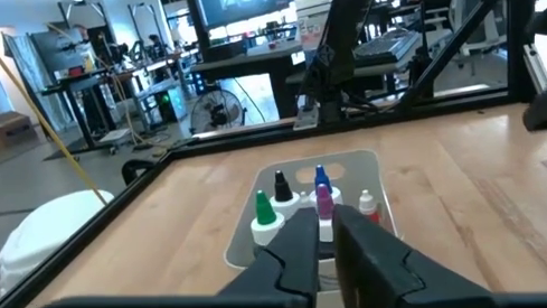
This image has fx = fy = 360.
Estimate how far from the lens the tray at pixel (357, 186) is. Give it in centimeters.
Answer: About 42.5cm
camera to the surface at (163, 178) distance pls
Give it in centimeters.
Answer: About 73.5cm
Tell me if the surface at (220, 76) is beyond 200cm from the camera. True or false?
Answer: False
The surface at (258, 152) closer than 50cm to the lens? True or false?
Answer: False
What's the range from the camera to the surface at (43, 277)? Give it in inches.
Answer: About 18.5in
